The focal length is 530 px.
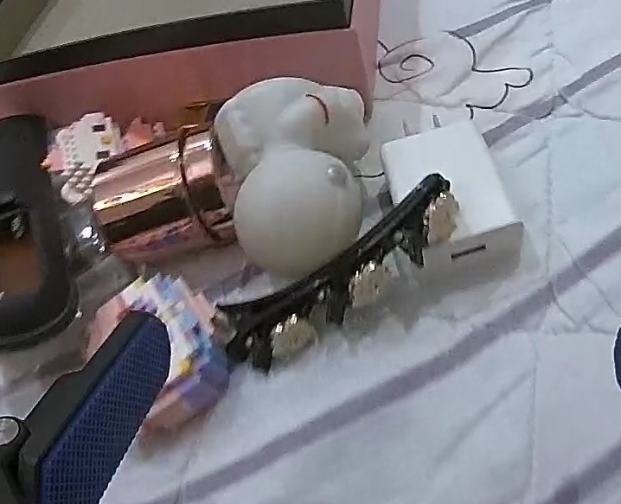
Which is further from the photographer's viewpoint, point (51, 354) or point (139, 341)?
point (51, 354)

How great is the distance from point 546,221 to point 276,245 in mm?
97

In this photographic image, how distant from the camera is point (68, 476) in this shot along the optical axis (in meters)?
0.08

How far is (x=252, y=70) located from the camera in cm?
21.6

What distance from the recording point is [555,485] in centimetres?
13.8

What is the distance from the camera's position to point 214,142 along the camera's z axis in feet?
0.63

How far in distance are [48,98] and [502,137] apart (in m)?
0.22

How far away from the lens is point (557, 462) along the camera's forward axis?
0.14 meters

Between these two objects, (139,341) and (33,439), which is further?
(139,341)

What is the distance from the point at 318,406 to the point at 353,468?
0.02 metres

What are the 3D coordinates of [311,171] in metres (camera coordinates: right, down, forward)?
(0.000, -0.026, 0.169)

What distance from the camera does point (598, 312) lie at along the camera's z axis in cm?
16.0

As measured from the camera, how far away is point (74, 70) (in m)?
0.23

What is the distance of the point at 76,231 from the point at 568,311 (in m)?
0.19

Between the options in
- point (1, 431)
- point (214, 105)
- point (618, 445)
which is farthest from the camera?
point (214, 105)

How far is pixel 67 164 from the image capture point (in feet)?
0.74

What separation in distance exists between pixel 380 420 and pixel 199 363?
0.198 feet

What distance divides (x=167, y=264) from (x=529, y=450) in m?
0.15

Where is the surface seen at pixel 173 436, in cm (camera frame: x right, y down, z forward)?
(-4.9, 6.6, 17.7)

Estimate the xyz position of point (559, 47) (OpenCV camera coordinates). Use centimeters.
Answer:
(11.7, -9.5, 22.0)

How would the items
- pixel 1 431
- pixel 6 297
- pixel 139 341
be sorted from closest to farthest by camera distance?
pixel 1 431, pixel 139 341, pixel 6 297

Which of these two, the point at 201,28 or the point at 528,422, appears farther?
the point at 201,28

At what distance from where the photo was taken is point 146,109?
244mm
